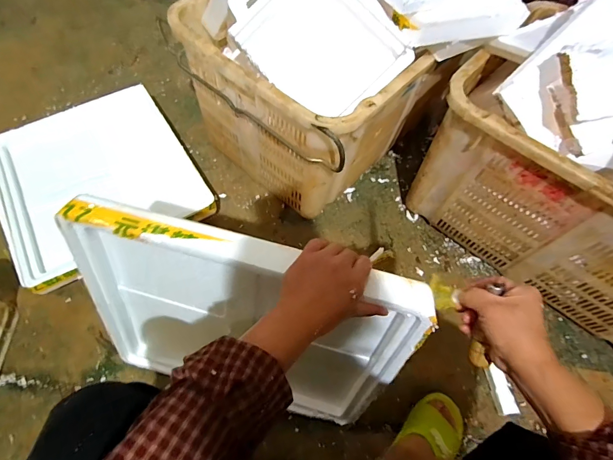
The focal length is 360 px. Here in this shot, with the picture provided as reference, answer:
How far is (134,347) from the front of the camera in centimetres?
66.9

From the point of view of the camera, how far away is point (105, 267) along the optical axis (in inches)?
20.22

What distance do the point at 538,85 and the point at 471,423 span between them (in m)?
0.634

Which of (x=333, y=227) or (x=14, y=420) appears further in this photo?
(x=333, y=227)

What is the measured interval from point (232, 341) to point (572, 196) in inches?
24.65

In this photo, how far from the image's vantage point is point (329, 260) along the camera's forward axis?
1.250 ft

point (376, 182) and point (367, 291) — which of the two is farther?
point (376, 182)

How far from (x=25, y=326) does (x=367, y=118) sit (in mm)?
788

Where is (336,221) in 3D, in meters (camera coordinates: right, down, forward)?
(0.074, -0.022, 0.920)

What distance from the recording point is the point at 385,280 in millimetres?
412

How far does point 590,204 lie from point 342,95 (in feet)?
1.479

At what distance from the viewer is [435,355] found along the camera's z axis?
2.460 feet

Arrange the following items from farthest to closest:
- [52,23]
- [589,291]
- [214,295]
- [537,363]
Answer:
[52,23] > [589,291] > [214,295] > [537,363]

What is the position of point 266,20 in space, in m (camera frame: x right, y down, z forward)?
(-0.069, -0.361, 0.613)

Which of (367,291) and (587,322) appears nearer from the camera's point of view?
(367,291)

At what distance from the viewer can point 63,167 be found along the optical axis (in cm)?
85.8

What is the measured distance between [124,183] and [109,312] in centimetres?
40.0

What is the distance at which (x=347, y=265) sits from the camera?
383 mm

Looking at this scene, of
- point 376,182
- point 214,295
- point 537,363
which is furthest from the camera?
point 376,182

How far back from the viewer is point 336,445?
0.672m

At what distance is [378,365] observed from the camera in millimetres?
515

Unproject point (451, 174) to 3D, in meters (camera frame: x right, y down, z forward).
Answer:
(0.302, -0.116, 0.771)

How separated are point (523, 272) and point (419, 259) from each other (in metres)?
0.217
